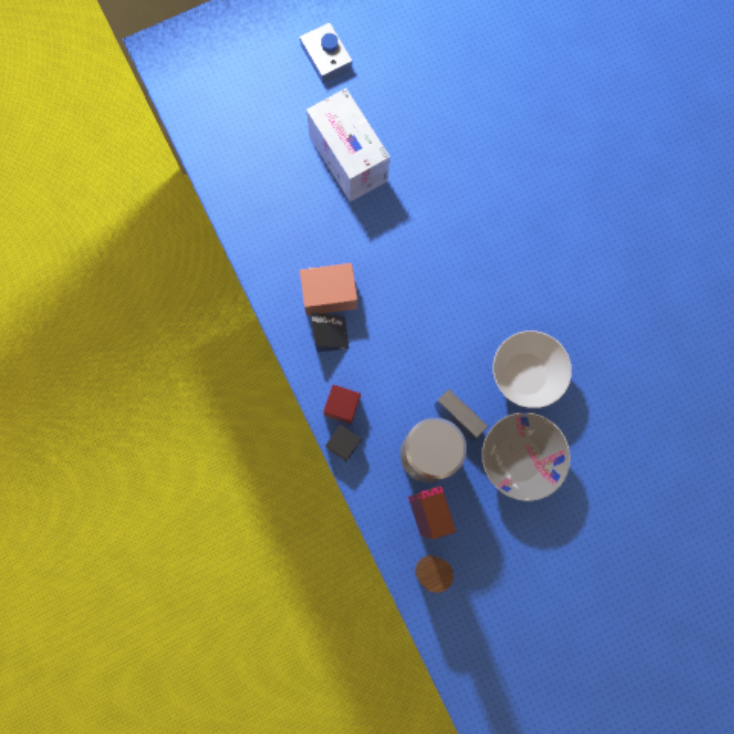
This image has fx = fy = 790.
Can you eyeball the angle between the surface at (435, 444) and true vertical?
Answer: 90°
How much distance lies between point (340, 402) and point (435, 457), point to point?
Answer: 155mm
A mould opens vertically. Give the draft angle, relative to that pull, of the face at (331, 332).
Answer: 45°
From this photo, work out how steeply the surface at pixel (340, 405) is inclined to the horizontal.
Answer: 1°
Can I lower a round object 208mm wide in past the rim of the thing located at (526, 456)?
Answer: no
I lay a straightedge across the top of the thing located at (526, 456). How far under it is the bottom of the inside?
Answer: 45mm
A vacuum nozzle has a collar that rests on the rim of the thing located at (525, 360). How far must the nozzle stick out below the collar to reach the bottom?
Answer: 38mm
